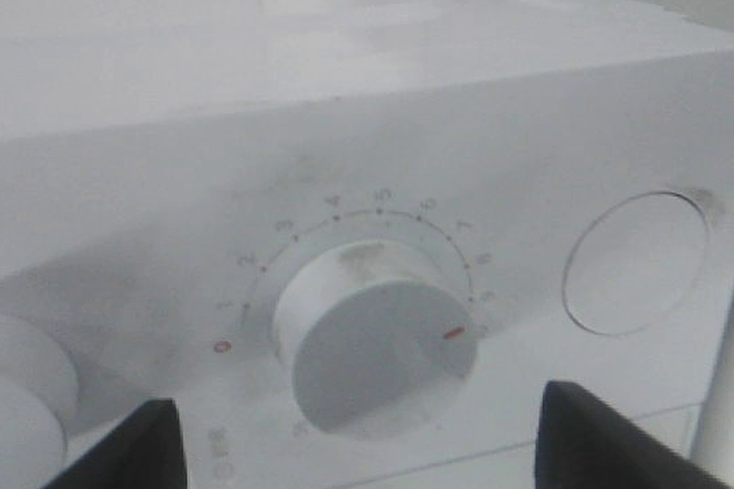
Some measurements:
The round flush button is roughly 0.034 meters across.
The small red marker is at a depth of 0.127 meters.
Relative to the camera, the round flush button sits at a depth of 0.149 meters.
